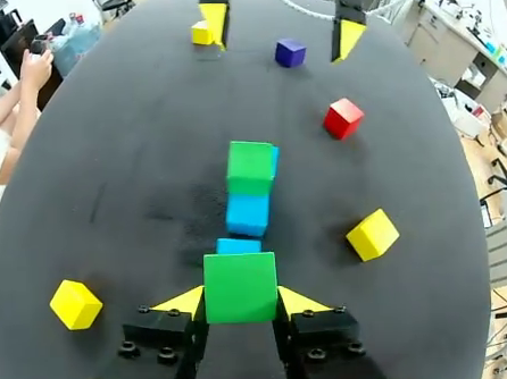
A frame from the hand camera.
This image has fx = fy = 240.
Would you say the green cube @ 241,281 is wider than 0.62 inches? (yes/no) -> Yes.
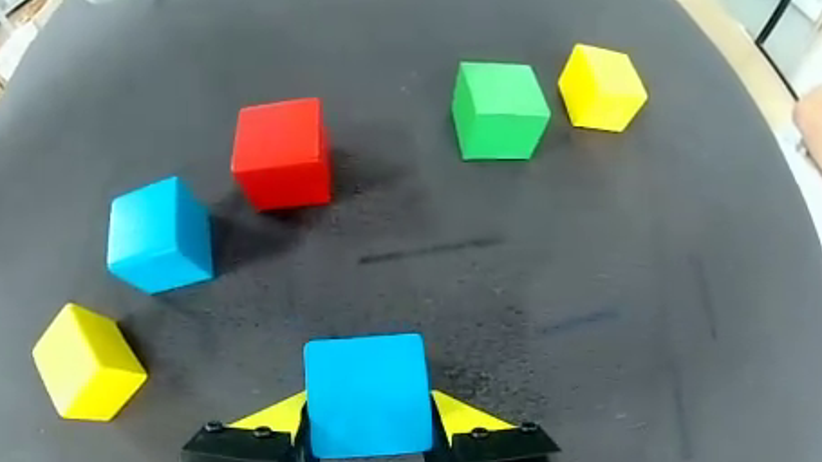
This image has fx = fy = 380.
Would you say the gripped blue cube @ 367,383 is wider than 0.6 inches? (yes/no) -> Yes.
